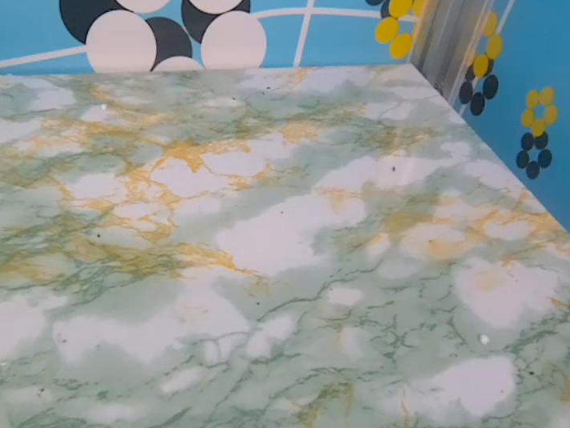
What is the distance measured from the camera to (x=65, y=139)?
32.6 cm

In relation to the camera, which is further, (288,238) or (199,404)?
(288,238)

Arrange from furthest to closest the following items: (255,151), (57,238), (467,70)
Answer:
1. (467,70)
2. (255,151)
3. (57,238)

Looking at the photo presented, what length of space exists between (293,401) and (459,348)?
0.085m

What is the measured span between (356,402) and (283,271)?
0.243 feet

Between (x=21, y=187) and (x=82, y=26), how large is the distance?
17.4cm

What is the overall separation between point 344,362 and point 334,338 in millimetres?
13

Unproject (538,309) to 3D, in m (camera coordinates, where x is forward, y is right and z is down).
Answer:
(0.287, 0.122, 0.046)

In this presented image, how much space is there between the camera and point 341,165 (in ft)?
1.177

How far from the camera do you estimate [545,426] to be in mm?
233

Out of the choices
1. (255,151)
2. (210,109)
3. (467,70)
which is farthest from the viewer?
(467,70)

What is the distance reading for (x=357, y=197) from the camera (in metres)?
0.335

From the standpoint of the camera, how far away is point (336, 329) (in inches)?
9.89

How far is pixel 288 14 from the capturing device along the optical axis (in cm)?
46.4

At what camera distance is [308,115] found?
400 mm

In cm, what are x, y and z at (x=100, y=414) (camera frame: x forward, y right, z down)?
(19.3, -7.1, 7.2)

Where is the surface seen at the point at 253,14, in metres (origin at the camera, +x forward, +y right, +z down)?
(0.454, -0.029, -0.149)

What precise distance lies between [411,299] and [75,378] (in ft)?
0.536

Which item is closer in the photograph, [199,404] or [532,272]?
[199,404]

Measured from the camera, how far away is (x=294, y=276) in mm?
272

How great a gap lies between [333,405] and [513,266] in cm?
14.0

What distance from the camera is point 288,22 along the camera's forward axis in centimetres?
46.7

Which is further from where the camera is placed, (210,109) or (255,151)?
(210,109)
